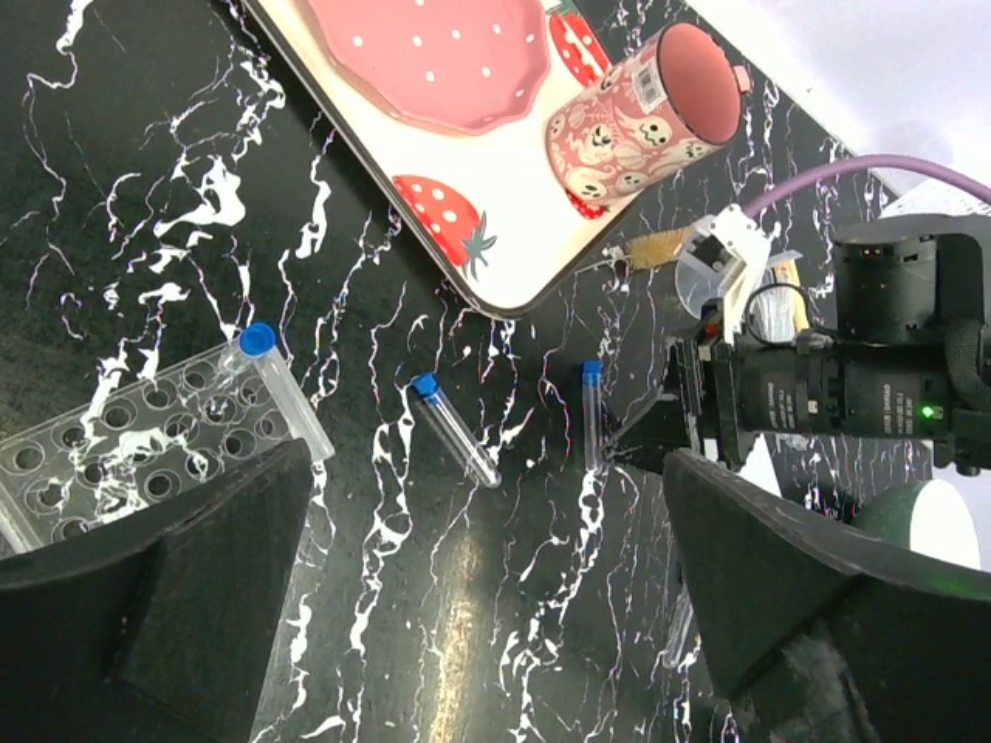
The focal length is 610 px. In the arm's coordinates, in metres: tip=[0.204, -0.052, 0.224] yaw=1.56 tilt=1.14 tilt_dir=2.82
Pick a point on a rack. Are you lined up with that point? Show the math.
Rack: at (124, 455)
Going straight down, the gripper lands at: (274, 470)
Offset right in the picture ≈ -0.072 m
Offset up in the picture ≈ 0.005 m
Picture right, in the arm's axes = (cos(yaw), sin(yaw)) = (cos(1.56), sin(1.56)) = (0.011, 1.000)
Picture up, in the arm's axes = (-sin(yaw), cos(yaw)) = (-1.000, 0.011)
Move = offset right × picture right + offset up × picture up = -0.072 × (0.011, 1.000) + 0.005 × (-1.000, 0.011) = (-0.006, -0.072) m
Target = tip + move = (0.204, -0.052) + (-0.006, -0.072) = (0.198, -0.124) m
Distance to move = √((-0.006)² + (-0.072)²) = 0.072 m
Lined up (within 0.02 m)? 0.072 ≥ 0.02, so no
